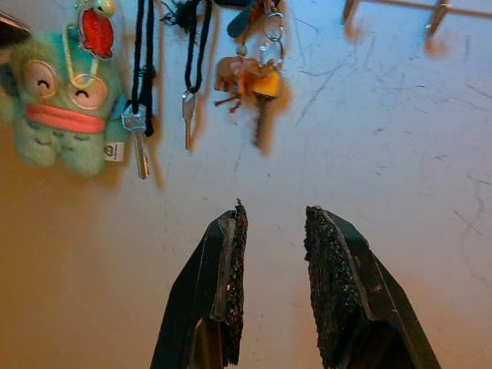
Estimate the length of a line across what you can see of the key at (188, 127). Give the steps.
True size ≈ 4.0 cm
Opposite edges: (188, 91), (188, 150)
Apparent size = 150 - 91 = 59 px
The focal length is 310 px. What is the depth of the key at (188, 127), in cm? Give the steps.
Distance from the camera = focal length * true size / apparent size = 310 * 4.0 / 59 = 21.0 cm
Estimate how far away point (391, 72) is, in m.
0.163
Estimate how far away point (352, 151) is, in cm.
17.9
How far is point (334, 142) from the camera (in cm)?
18.1
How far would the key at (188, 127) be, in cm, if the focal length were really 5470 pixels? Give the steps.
Distance from the camera = focal length * true size / apparent size = 5470 * 4.0 / 59 = 370.8 cm
